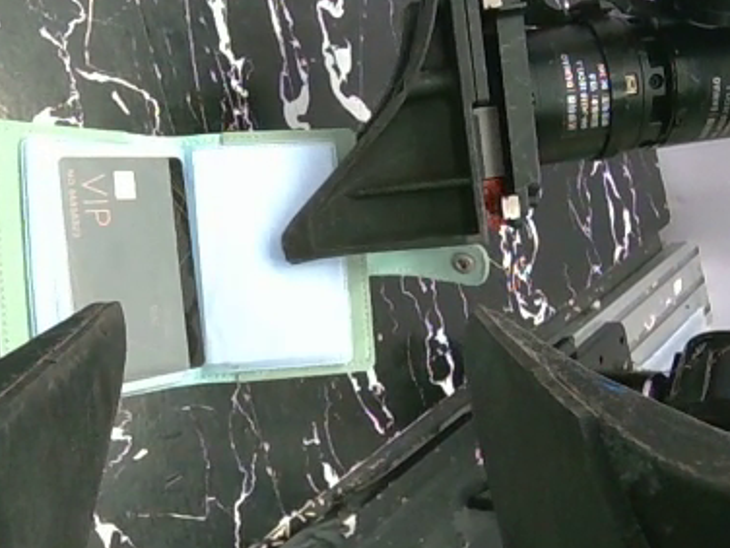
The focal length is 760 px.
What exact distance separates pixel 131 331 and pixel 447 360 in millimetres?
220

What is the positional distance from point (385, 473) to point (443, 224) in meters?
0.169

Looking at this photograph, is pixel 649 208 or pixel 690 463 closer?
pixel 690 463

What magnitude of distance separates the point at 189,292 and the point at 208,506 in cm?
9.2

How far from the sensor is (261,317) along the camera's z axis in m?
0.311

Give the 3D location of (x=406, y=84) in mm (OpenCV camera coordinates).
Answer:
(15, -70, 280)

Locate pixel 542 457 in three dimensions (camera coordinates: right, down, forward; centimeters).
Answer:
(2.3, 2.4, 10.5)

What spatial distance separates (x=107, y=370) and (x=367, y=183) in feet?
0.580

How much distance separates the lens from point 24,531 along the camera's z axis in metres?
0.095

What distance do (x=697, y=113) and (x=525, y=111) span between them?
0.071 meters

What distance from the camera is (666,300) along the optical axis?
702 mm

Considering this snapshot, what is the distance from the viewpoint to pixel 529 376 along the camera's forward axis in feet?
0.364

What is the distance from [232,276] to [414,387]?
157 millimetres

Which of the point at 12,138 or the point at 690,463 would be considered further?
the point at 12,138

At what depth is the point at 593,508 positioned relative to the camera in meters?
0.088

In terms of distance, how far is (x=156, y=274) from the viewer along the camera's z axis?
0.291 metres

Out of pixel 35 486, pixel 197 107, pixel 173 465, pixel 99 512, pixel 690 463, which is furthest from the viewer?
pixel 197 107

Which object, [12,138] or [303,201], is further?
[303,201]

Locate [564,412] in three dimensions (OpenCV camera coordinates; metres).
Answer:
(0.024, 0.017, 0.097)

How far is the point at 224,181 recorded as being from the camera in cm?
30.9

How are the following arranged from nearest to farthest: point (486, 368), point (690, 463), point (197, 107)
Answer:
point (690, 463), point (486, 368), point (197, 107)

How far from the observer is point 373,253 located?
0.323 meters

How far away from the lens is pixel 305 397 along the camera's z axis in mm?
366
